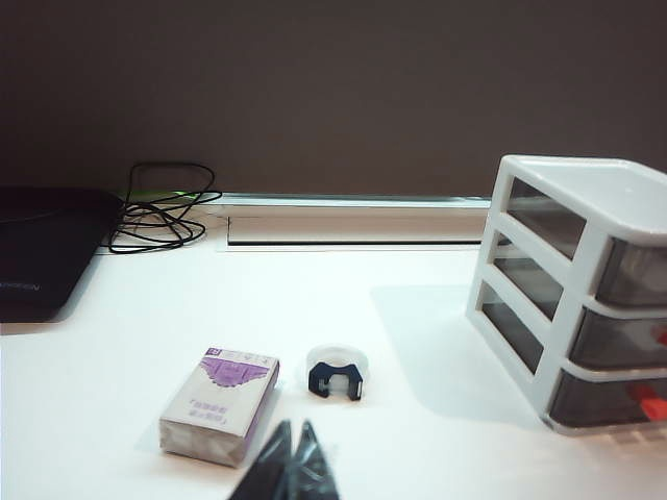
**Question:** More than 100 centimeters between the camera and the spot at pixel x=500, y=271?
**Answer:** no

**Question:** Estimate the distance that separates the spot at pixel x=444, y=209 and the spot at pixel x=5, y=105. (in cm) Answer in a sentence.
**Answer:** Going straight from the spot at pixel x=444, y=209 to the spot at pixel x=5, y=105 covers 59.2 centimeters.

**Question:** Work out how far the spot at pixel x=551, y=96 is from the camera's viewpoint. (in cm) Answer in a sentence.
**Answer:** The distance from the camera to the spot at pixel x=551, y=96 is 67.4 centimeters.

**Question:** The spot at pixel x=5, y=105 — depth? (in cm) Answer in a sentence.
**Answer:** The spot at pixel x=5, y=105 lies at roughly 55.0 centimeters from the camera.

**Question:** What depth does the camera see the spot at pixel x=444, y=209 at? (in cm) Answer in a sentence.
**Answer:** Measured from the camera, the spot at pixel x=444, y=209 is 74.1 centimeters away.

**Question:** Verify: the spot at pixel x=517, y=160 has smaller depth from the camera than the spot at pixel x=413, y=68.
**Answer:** yes

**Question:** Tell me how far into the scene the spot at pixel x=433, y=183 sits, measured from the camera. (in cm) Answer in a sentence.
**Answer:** Measured from the camera, the spot at pixel x=433, y=183 is 70.8 centimeters away.

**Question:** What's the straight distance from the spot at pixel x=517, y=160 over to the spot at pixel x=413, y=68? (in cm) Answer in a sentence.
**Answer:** Between the spot at pixel x=517, y=160 and the spot at pixel x=413, y=68, the distance is 28.0 centimeters.

